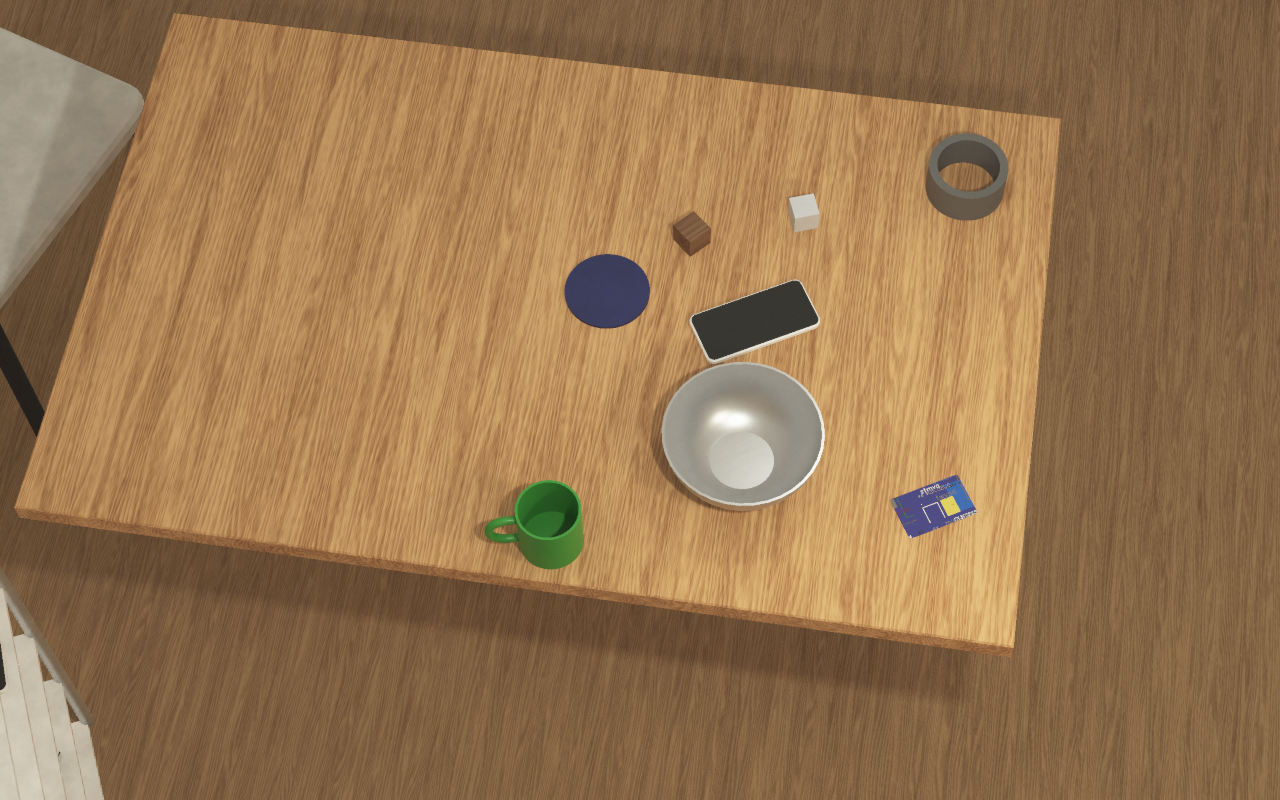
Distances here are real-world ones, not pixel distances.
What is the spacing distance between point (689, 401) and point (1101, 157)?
142.5 centimetres

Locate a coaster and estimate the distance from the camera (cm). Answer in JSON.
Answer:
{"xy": [607, 291], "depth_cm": 280.5}

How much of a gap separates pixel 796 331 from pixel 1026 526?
902mm

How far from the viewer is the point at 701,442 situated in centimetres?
269.9

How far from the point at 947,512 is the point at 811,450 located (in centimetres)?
17.1

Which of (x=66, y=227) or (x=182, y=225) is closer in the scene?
(x=182, y=225)

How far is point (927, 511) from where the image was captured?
265.9 centimetres

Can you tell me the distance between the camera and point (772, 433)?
270.4 cm

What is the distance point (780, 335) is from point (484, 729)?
921mm

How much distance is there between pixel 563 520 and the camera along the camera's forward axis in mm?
2657

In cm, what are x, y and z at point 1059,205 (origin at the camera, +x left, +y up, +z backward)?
(-68.7, 31.9, -380.8)

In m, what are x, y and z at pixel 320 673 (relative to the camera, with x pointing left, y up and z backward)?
(0.472, -0.404, -3.432)

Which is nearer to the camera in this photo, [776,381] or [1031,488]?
[776,381]

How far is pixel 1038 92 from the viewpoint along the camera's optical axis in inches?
154.27

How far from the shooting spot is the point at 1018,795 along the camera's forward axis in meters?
3.324

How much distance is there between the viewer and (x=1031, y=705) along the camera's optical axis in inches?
133.44

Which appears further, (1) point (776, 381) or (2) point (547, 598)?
(2) point (547, 598)

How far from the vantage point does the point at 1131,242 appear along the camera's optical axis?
148.47 inches

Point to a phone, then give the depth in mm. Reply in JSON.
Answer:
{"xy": [754, 321], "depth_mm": 2776}
